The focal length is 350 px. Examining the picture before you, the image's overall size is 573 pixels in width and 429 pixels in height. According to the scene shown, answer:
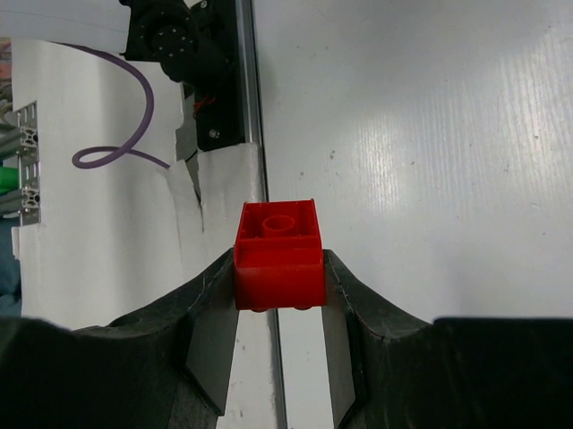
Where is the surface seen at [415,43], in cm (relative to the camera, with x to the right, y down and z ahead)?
(11.7, -16.2, 33.3)

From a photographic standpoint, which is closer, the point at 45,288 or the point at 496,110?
the point at 496,110

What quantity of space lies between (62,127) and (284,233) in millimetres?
675

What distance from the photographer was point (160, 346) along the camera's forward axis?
0.061 metres

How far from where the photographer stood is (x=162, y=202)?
1.682ft

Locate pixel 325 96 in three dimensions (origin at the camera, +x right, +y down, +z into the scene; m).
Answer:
(0.035, -0.125, 0.379)

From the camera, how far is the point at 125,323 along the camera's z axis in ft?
0.239

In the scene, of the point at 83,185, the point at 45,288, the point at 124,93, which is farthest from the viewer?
the point at 45,288

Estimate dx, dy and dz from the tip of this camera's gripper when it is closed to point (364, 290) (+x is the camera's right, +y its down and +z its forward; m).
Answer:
(0.025, 0.003, -0.051)

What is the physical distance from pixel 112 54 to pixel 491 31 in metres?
0.342

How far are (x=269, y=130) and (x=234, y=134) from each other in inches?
1.70

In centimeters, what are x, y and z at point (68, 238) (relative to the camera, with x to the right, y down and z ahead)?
(-40.0, 4.5, 62.2)

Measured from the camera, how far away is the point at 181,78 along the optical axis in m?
0.390

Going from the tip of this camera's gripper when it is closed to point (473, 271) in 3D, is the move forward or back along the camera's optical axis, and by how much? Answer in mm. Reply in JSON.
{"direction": "forward", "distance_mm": 153}

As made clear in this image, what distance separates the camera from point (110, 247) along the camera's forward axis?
1.857 feet

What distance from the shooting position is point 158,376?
6.0 centimetres

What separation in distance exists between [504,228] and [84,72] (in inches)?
26.80

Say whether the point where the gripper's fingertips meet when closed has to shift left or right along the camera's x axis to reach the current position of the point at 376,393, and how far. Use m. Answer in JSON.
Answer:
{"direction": "right", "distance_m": 0.019}

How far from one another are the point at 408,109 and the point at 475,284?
17.0cm

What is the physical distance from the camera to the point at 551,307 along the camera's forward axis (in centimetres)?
27.4

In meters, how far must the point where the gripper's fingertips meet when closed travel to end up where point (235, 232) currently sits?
0.287

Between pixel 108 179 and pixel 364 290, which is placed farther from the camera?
pixel 108 179

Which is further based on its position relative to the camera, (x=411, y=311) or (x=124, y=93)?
(x=124, y=93)

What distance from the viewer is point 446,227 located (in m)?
0.315

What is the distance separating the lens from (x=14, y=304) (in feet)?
2.557

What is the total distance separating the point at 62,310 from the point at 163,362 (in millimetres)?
705

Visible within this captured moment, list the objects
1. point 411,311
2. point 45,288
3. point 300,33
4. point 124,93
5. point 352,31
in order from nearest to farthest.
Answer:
point 411,311
point 352,31
point 300,33
point 124,93
point 45,288
